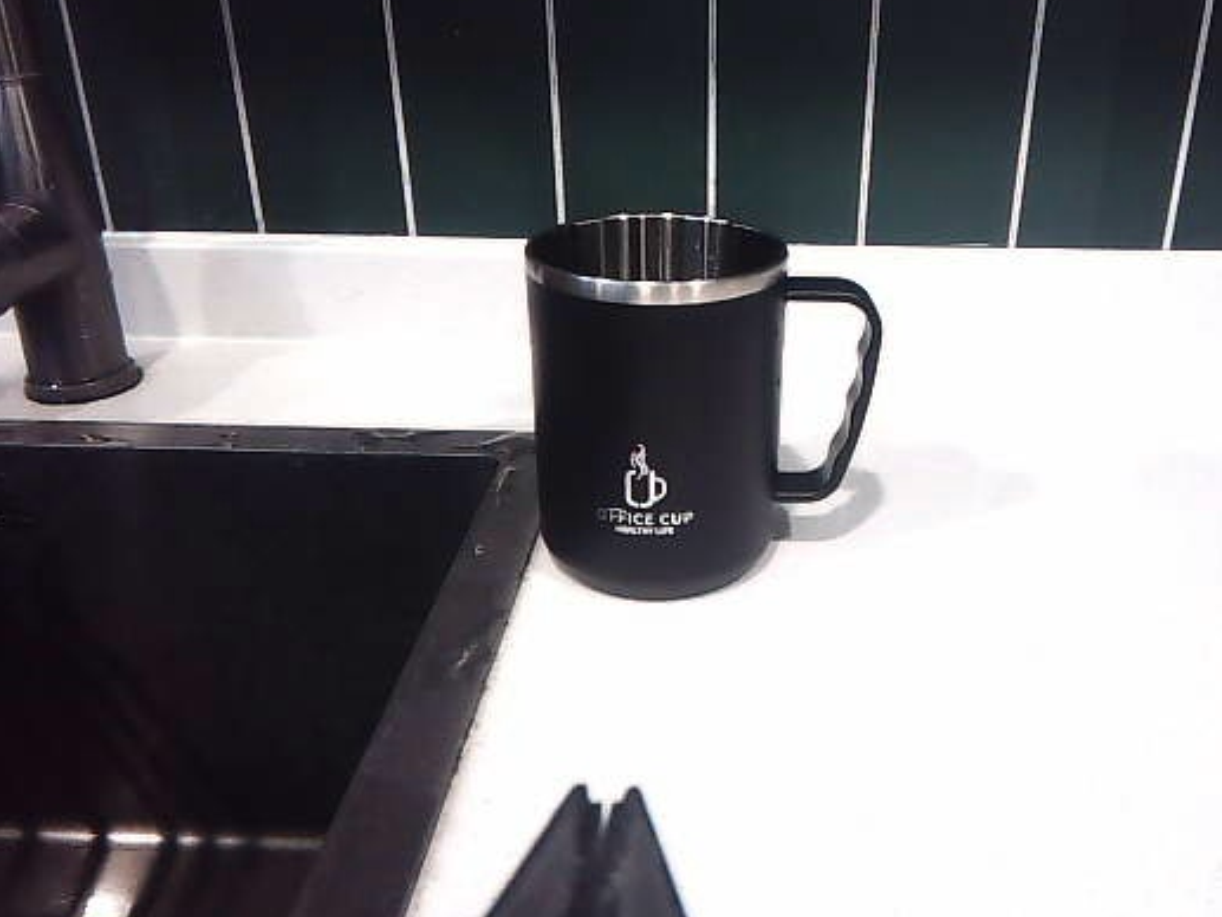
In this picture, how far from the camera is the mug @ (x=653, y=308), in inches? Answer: 12.2 inches
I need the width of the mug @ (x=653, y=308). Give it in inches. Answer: 4.4 inches
